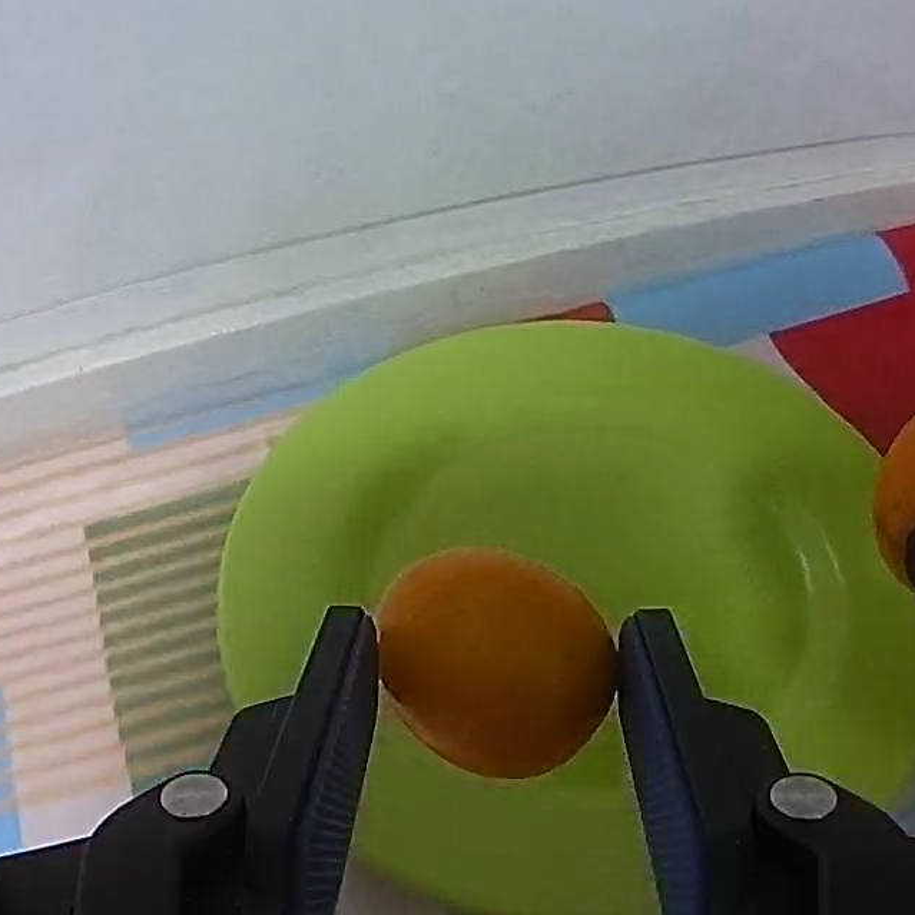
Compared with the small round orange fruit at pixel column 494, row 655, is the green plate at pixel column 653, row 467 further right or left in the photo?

right

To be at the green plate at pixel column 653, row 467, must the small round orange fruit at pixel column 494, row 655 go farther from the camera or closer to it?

farther

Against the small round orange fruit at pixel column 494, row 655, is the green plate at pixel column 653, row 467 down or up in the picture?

up

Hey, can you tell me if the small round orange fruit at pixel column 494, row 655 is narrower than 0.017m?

nope

